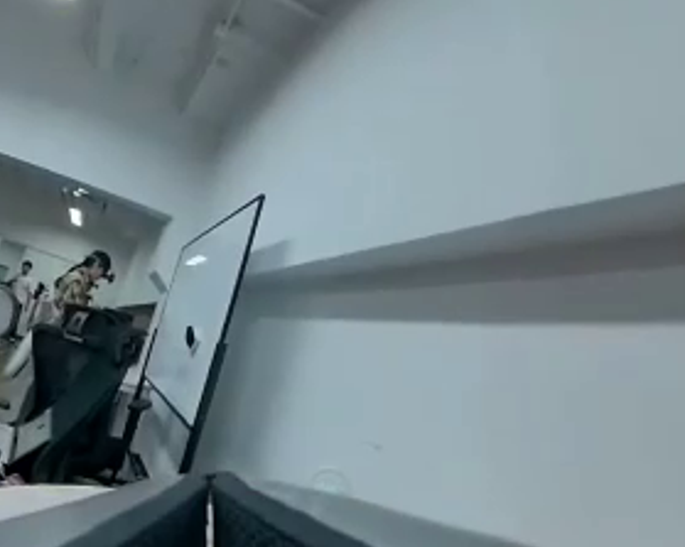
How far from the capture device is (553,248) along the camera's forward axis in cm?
76.2

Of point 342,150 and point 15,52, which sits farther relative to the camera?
point 15,52

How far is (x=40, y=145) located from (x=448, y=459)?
3.417m

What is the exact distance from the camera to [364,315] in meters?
1.170

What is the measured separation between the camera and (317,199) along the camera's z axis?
1.326 metres

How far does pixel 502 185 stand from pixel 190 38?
269.7 cm

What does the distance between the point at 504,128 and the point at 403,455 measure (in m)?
0.756

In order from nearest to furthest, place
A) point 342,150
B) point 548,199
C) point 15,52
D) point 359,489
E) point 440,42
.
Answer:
point 548,199 < point 359,489 < point 440,42 < point 342,150 < point 15,52

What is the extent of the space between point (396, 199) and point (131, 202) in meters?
2.650

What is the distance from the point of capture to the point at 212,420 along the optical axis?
1.745 meters

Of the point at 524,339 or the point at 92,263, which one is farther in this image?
the point at 92,263

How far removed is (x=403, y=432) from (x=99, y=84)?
3548mm

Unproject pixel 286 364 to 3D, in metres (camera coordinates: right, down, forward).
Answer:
(-0.208, 0.353, 1.416)

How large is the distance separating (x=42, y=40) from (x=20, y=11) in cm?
34.7

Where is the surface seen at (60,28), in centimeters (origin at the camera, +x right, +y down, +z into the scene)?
(-229.7, -231.2, 233.4)

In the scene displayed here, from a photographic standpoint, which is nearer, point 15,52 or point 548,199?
point 548,199

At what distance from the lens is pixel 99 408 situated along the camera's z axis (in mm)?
937

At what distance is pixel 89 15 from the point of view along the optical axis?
2252mm

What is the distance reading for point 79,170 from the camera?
2.502 m

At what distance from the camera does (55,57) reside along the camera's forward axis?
2412mm

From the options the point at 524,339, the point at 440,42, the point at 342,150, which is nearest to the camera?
the point at 524,339

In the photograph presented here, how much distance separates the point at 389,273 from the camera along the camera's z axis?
1.141 metres

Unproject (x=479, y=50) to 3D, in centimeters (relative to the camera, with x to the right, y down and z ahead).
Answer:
(37.2, -54.9, 90.3)
